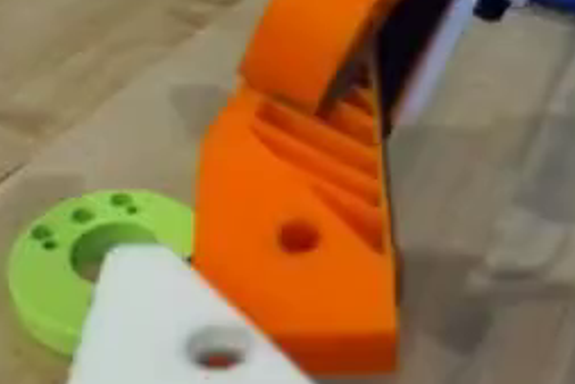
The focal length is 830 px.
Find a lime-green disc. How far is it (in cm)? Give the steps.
Location: (101, 221)
Opposite edges: (19, 314), (163, 195)
Size in pixels = √((163 − 19)² + (314 − 195)²) = 187 px
Real size ≈ 8.4 cm
Distance from the camera = focal length × real size ÷ size in pixels = 830 × 8.4 ÷ 187 = 37.3 cm
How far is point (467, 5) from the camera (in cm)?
22.9
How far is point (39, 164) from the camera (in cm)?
42.7
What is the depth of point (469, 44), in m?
0.566
